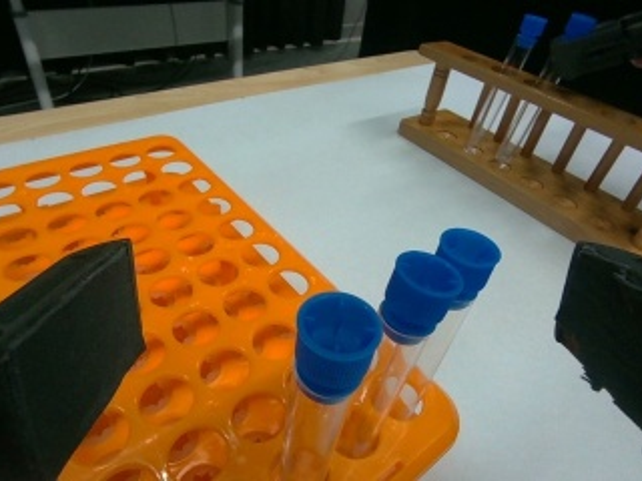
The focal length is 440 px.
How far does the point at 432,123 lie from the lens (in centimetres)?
42.0

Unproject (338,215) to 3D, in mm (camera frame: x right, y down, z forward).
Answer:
(12, -18, 319)

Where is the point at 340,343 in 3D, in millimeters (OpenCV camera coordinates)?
(4, 20, 83)

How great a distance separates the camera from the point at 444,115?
1.458 ft

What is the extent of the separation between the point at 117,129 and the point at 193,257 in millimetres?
239

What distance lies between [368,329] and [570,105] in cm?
29.6

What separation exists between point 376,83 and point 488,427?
0.437 m

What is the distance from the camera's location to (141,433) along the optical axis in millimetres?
135

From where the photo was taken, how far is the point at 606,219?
13.01 inches

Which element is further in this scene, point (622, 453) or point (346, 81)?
point (346, 81)

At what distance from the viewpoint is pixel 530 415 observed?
21.2cm

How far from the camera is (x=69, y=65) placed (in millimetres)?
1864

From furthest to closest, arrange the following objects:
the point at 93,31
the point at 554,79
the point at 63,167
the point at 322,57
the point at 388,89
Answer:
the point at 322,57
the point at 93,31
the point at 388,89
the point at 554,79
the point at 63,167

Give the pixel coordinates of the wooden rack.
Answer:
(574,151)

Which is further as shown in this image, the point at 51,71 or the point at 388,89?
the point at 51,71

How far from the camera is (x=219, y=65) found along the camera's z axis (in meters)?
2.224

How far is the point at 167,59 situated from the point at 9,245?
2217 millimetres

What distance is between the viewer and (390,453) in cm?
14.1
